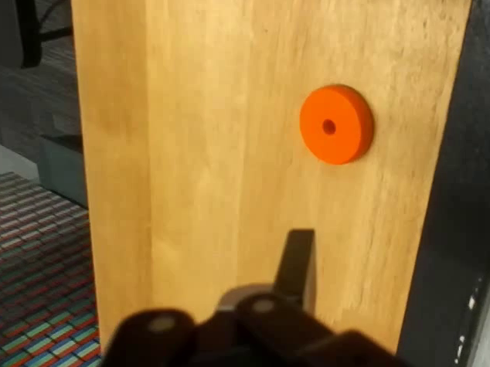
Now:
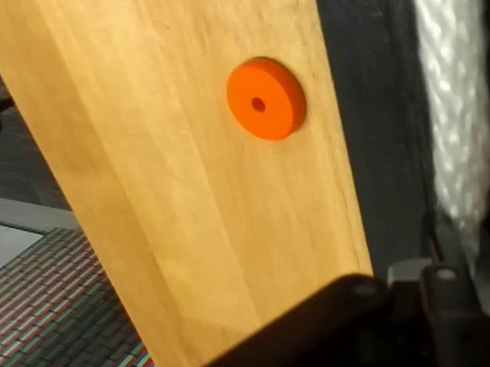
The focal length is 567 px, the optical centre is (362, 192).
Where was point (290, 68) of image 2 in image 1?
[370, 104]
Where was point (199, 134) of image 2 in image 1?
[253, 134]
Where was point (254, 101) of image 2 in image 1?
[326, 123]
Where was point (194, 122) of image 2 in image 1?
[252, 122]
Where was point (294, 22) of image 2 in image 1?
[391, 66]
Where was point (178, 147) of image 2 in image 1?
[225, 139]
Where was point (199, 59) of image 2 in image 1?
[284, 68]
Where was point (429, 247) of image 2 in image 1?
on the gripper
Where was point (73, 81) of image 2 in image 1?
[147, 46]
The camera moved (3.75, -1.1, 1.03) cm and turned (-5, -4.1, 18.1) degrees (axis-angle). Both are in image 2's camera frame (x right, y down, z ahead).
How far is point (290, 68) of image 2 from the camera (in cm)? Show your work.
In image 1: (370, 104)
Lens distortion: small
With the camera's turn undone = (370, 104) rotated by (5, 4.1, -18.1) degrees = (374, 49)
Parallax in x = 374 - 290 = 84 px
Pixels from centre = 374 - 362 = 12 px
Depth = (focal length · move right - pixels from centre · move ahead) / parallax = (567 · 3.75 - 12 · 1.03) / 84 = (2126.25 - 12.36) / 84 = 2113.89 / 84 = 25.2 cm
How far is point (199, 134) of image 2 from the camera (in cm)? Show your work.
In image 1: (253, 134)
Lens distortion: small
With the camera's turn undone = (253, 134) rotated by (5, 4.1, -18.1) degrees = (273, 116)
Parallax in x = 273 - 199 = 74 px
Pixels from centre = 273 - 362 = -89 px
Depth = (focal length · move right - pixels from centre · move ahead) / parallax = (567 · 3.75 - (-89) · 1.03) / 74 = (2126.25 - (-91.67)) / 74 = 2217.92 / 74 = 30.0 cm
